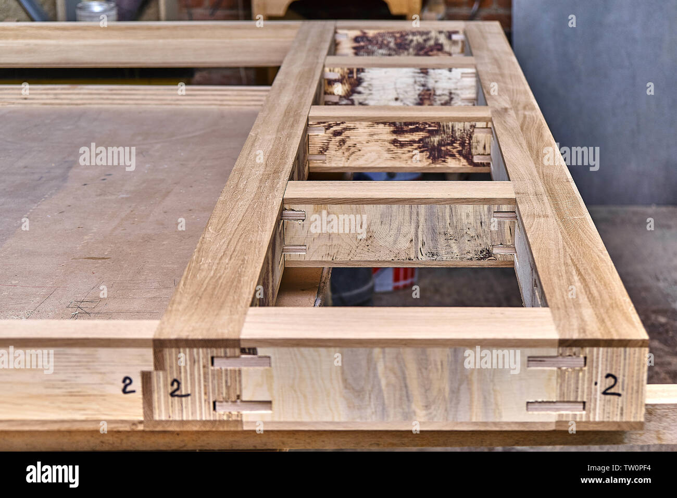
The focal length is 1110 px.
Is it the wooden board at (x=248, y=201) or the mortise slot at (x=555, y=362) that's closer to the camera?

the mortise slot

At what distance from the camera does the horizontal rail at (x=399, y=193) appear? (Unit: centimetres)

144.4 cm

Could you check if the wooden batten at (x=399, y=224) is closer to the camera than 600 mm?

no

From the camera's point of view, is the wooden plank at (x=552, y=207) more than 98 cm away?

yes

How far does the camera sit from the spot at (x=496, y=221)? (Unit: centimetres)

145.3 cm

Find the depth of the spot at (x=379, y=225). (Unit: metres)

1.448 m

